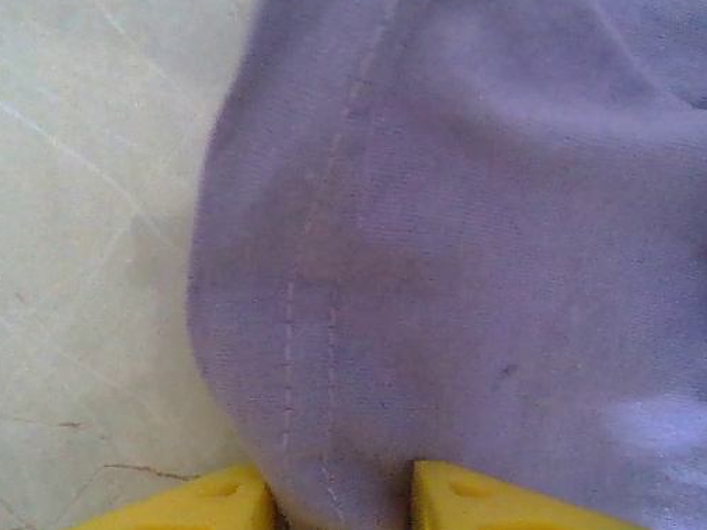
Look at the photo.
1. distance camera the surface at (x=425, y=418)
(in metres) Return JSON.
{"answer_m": 0.087}
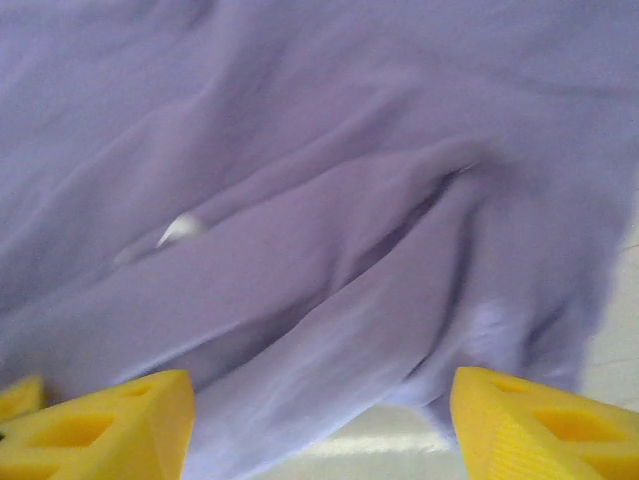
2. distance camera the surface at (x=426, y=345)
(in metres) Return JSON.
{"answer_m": 0.182}
